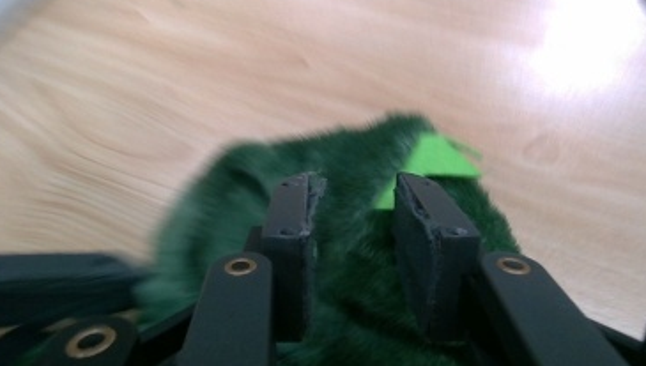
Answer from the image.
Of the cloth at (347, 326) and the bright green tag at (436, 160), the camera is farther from the bright green tag.
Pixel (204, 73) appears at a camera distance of 18.5 centimetres.
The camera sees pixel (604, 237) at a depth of 13.1 centimetres.
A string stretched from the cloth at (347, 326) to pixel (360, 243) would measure 2.2 centimetres.
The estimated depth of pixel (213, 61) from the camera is 18.8 centimetres.
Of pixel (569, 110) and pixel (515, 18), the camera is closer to pixel (569, 110).
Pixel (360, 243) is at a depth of 10.6 centimetres.
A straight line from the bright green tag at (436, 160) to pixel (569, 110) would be 7.7 centimetres long.
